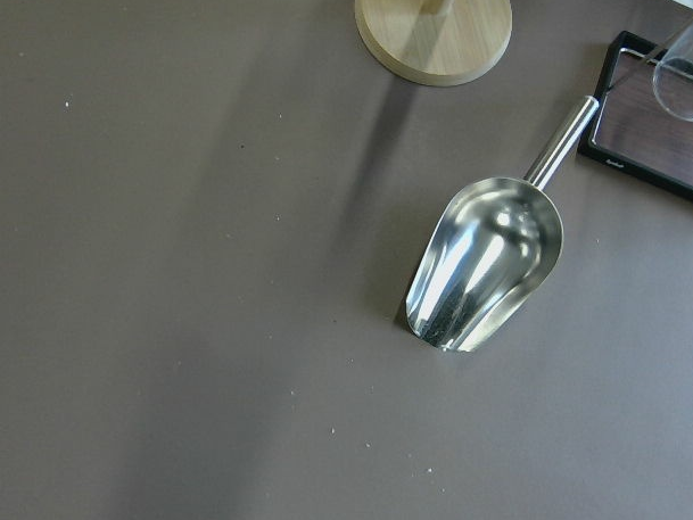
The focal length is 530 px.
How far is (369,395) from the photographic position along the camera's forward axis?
16.33 inches

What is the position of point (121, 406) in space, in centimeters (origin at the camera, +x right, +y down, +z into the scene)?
(-16.8, 10.9, 39.3)

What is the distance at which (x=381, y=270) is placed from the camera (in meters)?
0.439

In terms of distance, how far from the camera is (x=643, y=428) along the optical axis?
43.3cm

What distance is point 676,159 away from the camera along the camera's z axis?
48.8cm

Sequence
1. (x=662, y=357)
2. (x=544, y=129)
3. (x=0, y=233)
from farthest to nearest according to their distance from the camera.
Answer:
(x=544, y=129) → (x=662, y=357) → (x=0, y=233)

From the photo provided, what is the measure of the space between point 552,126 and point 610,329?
19.0 centimetres

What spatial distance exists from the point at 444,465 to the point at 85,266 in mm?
320

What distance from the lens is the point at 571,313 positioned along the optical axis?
1.471 ft

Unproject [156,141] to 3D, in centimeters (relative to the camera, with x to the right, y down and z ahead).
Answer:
(-16.0, -9.9, 44.2)

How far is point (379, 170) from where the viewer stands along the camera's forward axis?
45.9cm

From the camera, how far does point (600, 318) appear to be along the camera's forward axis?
1.477ft

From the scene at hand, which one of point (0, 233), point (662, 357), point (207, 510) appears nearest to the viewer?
point (207, 510)

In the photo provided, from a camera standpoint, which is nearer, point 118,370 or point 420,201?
point 118,370

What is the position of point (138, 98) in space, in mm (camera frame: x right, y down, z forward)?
(-178, -138, 448)

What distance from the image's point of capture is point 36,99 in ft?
1.438

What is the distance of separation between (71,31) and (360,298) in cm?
34.1

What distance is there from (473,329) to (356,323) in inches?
3.66

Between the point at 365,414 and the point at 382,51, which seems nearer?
the point at 365,414

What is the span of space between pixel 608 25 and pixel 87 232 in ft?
1.712

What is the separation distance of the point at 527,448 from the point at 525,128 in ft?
0.920

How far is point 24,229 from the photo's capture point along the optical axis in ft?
1.357

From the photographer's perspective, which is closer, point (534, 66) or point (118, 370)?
point (118, 370)
